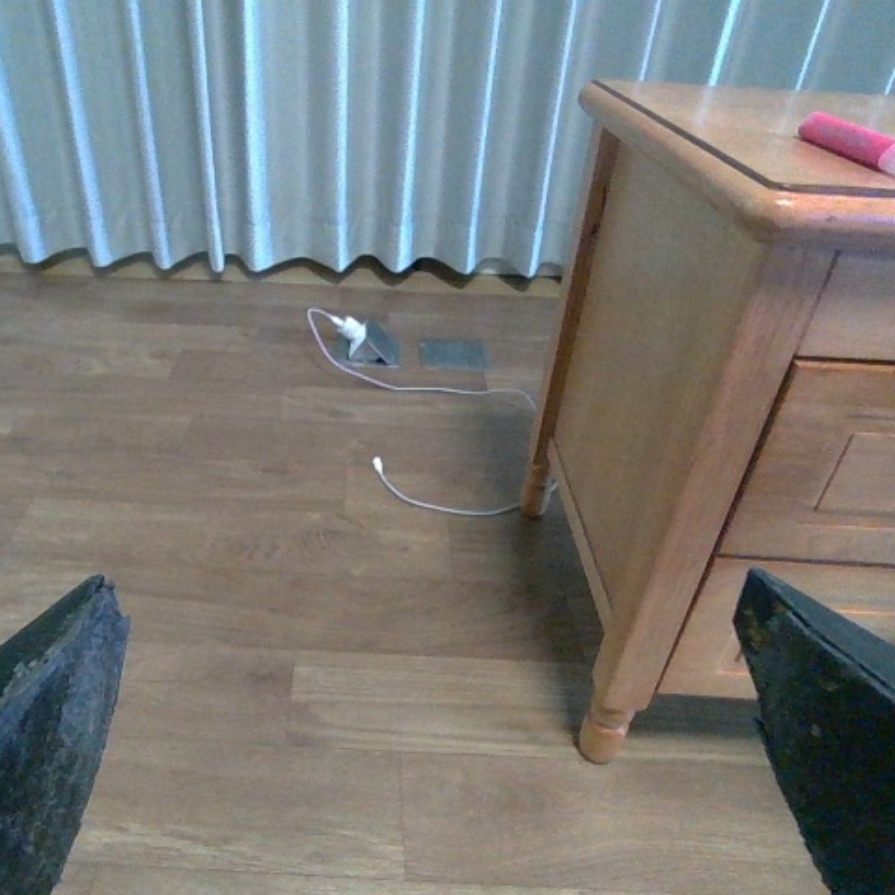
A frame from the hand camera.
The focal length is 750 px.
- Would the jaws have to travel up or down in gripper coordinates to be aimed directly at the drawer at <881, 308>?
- down
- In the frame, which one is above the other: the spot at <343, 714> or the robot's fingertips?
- the robot's fingertips
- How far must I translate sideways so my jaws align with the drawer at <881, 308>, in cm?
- 28.8 centimetres to the right
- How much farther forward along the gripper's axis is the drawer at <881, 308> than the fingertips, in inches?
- 12.5 inches
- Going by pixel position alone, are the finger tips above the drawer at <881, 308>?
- no
